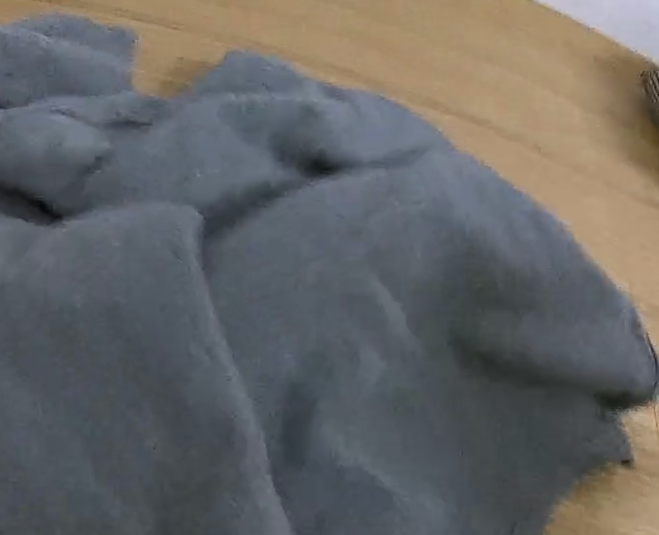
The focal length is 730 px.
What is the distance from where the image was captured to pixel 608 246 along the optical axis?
0.368 meters

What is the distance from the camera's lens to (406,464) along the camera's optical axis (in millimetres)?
229

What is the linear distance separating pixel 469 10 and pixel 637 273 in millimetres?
266

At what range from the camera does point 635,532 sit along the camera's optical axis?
0.823 feet

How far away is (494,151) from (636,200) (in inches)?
4.06

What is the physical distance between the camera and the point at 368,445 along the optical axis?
0.227m

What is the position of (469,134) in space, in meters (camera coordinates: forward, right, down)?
(0.388, 0.076, -0.074)

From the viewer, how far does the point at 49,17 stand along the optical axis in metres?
0.336

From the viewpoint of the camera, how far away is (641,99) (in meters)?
0.551

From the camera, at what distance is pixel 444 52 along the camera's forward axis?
452 mm

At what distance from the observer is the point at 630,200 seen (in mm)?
412

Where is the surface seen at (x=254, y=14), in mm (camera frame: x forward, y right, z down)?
(404, -40, -149)

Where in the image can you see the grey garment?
[181,304]
